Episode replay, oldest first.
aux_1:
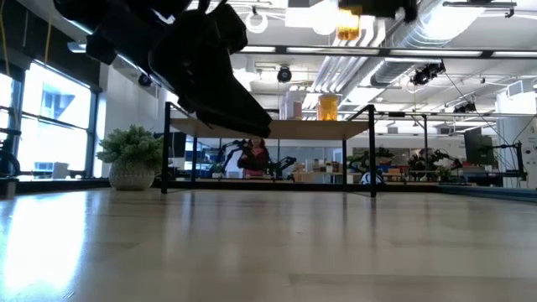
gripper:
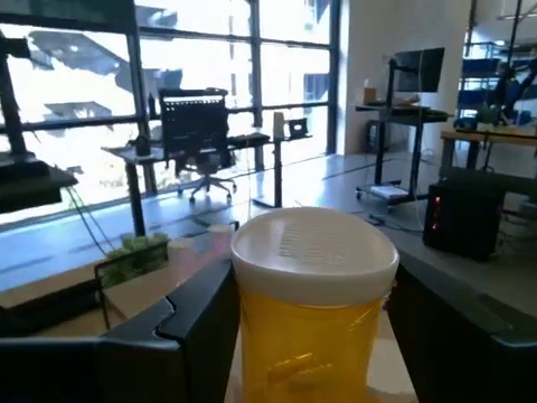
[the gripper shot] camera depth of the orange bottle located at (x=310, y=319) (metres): 0.09
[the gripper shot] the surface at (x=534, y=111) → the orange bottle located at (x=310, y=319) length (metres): 3.77
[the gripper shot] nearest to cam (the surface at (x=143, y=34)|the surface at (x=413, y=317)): surface at (x=413, y=317)
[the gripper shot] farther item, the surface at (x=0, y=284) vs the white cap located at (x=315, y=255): surface at (x=0, y=284)
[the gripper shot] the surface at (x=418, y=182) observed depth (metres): 3.54
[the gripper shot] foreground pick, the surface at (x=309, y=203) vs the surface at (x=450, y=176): surface at (x=450, y=176)
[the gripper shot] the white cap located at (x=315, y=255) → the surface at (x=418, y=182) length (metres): 3.76
